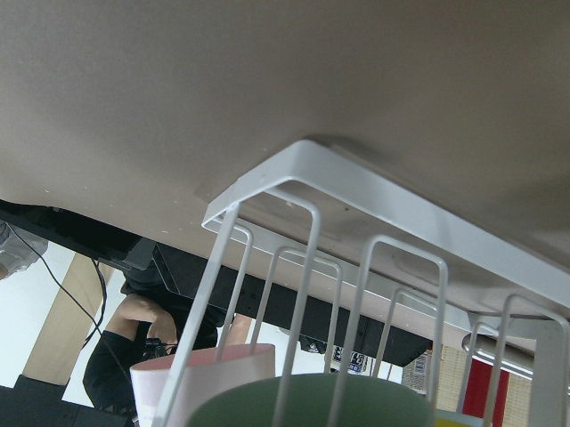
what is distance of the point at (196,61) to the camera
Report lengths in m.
Approximately 0.114 m
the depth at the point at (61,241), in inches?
Approximately 18.2 in
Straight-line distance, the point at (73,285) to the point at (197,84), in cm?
Approximately 95.9 cm
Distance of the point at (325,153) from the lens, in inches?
Approximately 5.2 in
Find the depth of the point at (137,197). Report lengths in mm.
Approximately 283 mm
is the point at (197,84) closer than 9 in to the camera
Yes
